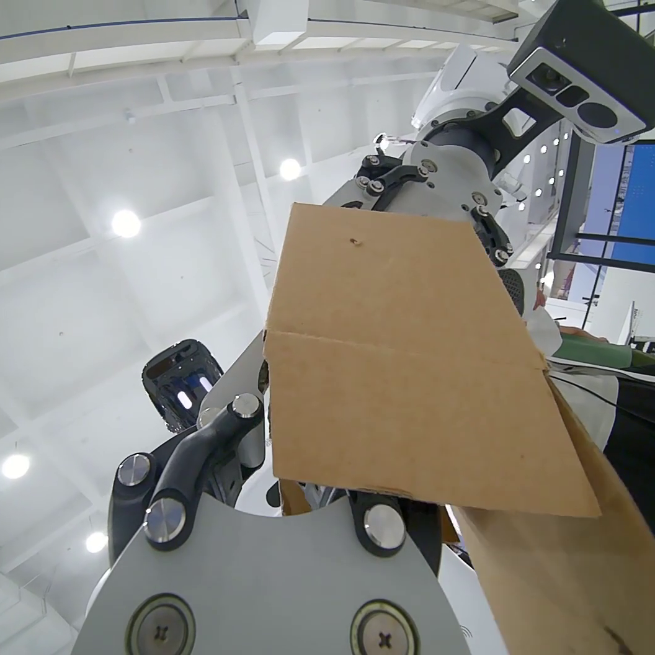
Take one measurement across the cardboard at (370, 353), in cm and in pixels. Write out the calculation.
Actual size ≈ 7.3 cm
Endpoints: (265, 343), (544, 371)
Apparent size = √((544 - 265)² + (371 - 343)²) = 280 px
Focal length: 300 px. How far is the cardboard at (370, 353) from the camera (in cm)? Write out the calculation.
Depth = focal length · actual size / apparent size = 300 · 7.3 / 280 = 7.8 cm
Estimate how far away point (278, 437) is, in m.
0.060
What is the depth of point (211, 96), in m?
3.434
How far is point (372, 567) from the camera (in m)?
0.051
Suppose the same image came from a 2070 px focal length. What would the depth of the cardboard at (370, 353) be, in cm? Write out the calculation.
Depth = focal length · actual size / apparent size = 2070 · 7.3 / 280 = 54.0 cm
